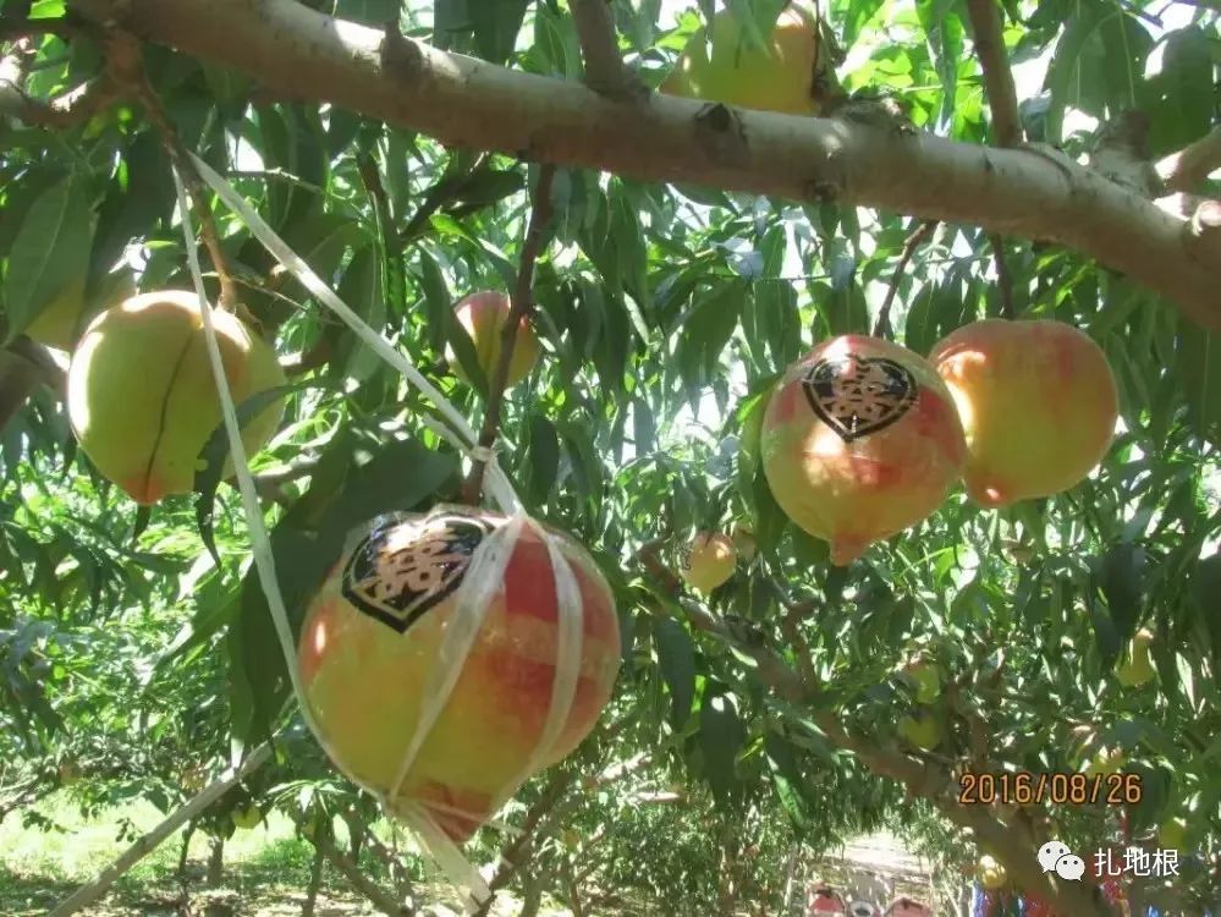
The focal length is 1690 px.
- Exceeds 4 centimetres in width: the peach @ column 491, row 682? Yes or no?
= Yes
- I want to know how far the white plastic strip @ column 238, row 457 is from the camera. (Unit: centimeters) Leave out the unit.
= 50.9
